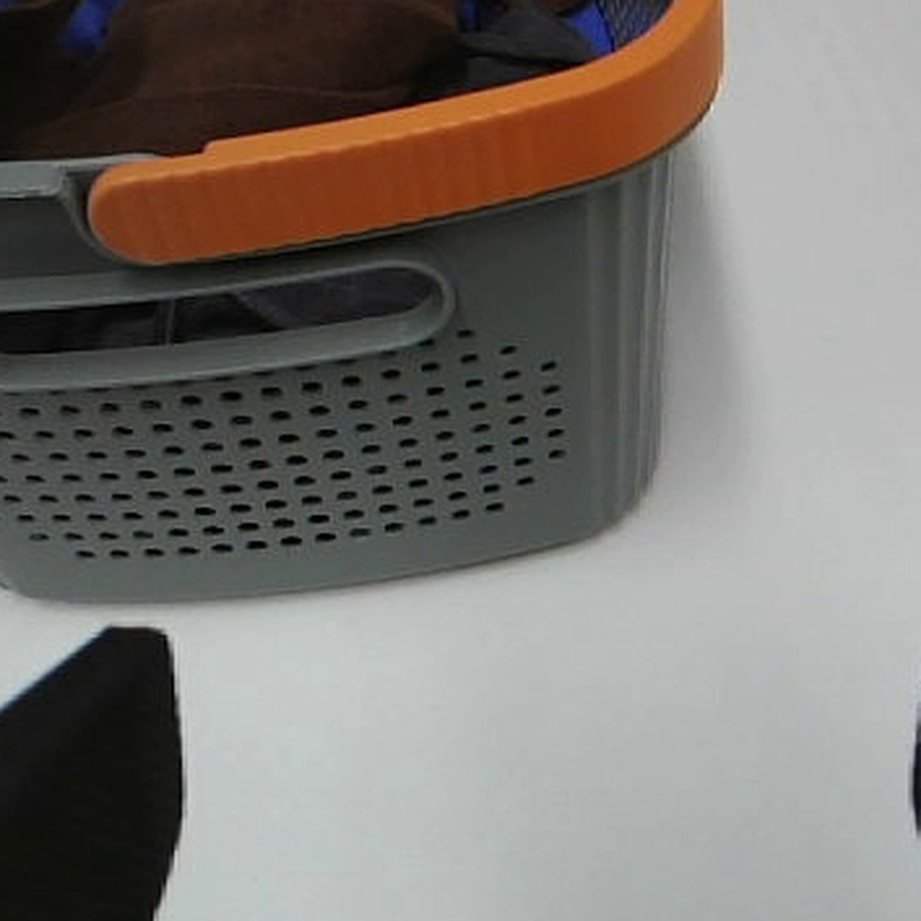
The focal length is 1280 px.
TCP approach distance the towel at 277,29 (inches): 13
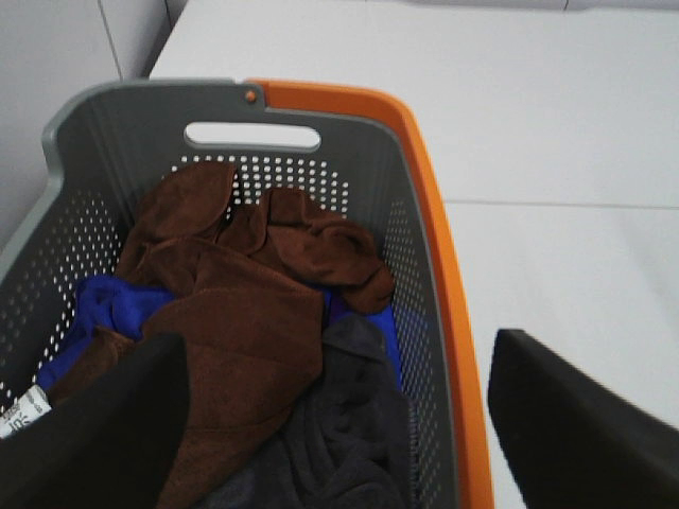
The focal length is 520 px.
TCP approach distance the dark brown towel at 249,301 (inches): 9
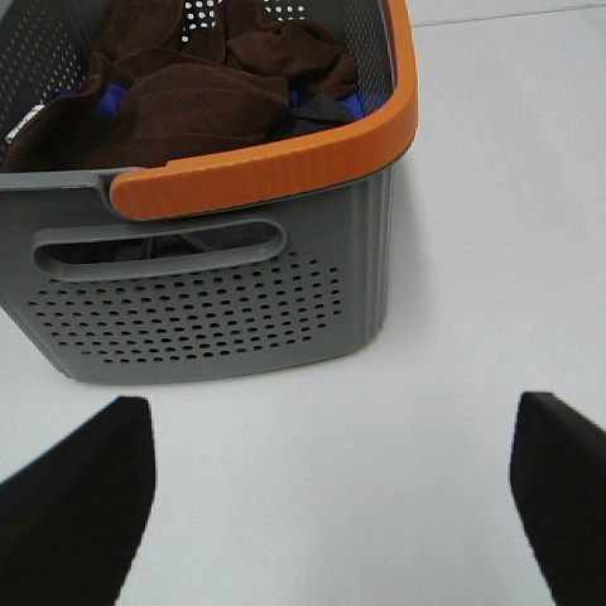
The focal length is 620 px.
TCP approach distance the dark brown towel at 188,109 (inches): 12
